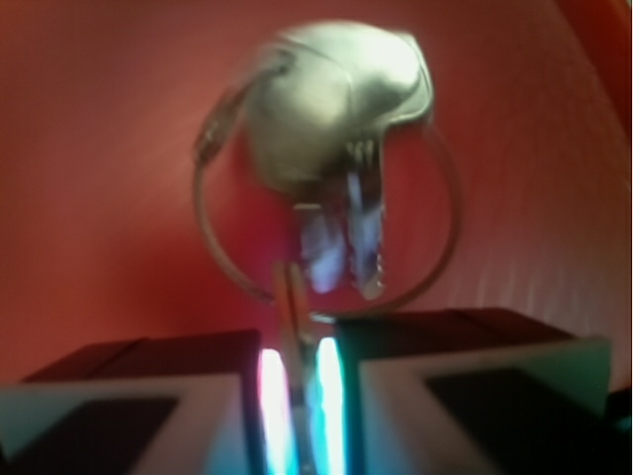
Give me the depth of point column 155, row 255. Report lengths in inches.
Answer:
About 3.4 in.
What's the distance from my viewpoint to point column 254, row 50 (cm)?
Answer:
About 7.7 cm.
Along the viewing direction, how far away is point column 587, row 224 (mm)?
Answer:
About 95 mm.
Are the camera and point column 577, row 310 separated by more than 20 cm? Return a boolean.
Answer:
False
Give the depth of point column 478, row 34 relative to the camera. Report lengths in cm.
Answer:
About 8.0 cm.
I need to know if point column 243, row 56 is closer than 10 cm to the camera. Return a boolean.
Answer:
True
